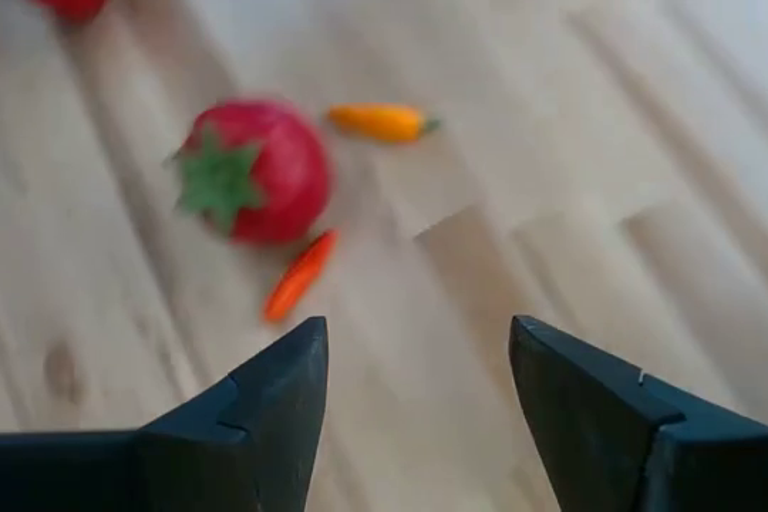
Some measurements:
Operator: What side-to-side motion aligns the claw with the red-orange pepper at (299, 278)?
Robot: Close to 0.053m left.
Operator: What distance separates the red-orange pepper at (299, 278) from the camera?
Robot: Estimated at 0.228m.
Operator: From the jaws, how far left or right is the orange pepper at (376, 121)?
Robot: My estimate is 0.015m left.
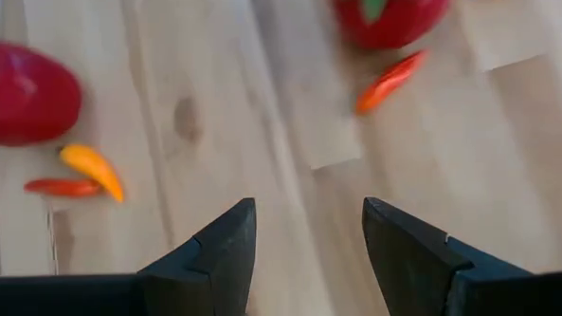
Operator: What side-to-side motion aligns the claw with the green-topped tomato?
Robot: Close to 0.041m right.
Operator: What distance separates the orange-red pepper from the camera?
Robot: Estimated at 0.187m.
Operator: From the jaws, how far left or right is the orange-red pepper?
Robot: My estimate is 0.052m right.
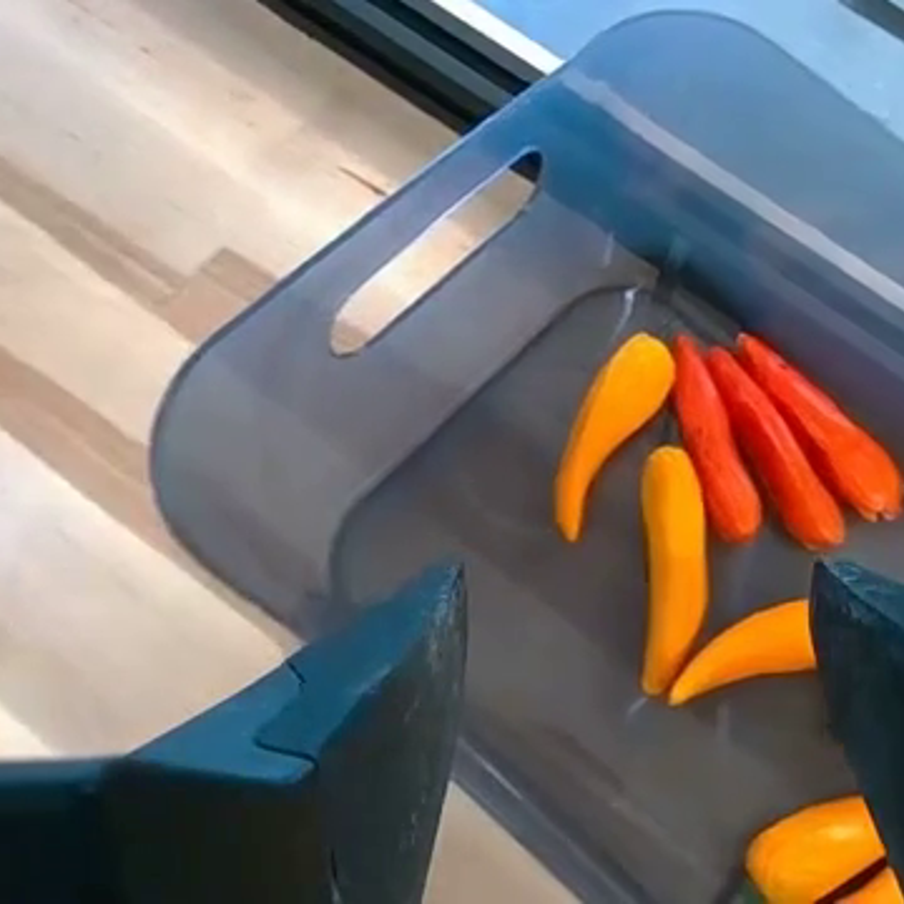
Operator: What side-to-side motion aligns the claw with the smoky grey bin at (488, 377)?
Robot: Close to 0.034m left.
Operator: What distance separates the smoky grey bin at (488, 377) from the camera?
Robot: Estimated at 0.215m.
